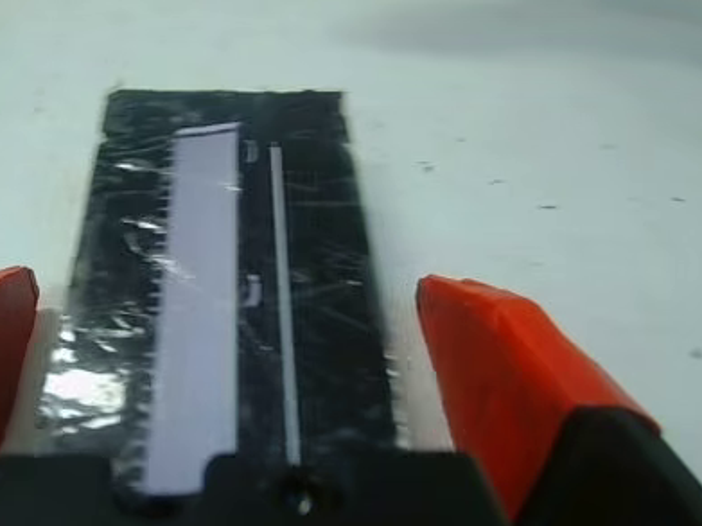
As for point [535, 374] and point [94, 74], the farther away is point [94, 74].
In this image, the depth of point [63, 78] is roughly 15.7cm.
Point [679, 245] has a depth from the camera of 15.4cm.
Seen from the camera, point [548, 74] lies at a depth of 19.5cm.
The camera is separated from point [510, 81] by 18.9cm.
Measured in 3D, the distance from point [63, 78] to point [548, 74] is 15.0cm.
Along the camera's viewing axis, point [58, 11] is 17.9cm out.
